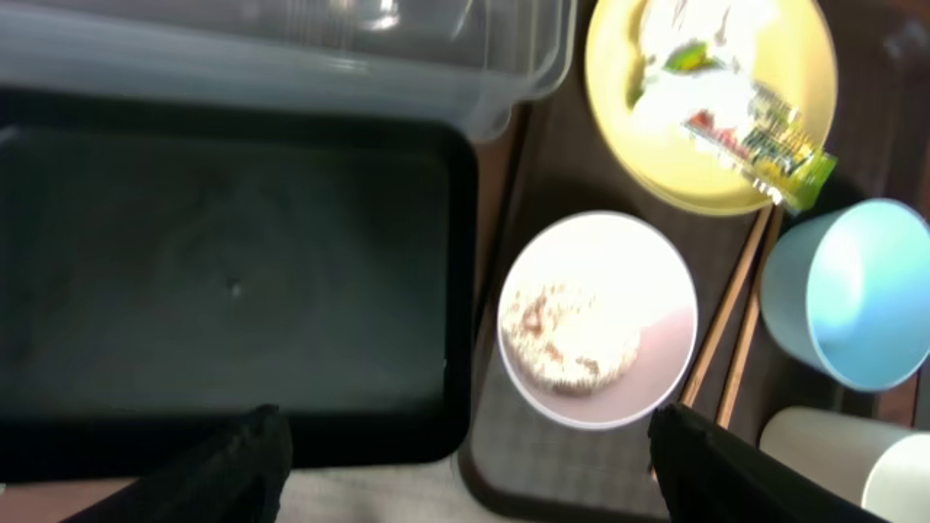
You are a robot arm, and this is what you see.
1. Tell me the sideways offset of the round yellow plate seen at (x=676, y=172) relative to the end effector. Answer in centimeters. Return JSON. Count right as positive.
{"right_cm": 14.2}
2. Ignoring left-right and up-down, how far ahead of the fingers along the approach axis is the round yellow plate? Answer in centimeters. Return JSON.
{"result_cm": 24.7}
